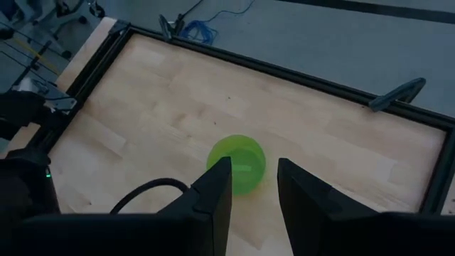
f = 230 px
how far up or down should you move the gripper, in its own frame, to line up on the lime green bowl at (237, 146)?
down by 15.8 centimetres
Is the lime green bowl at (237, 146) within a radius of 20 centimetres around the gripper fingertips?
no
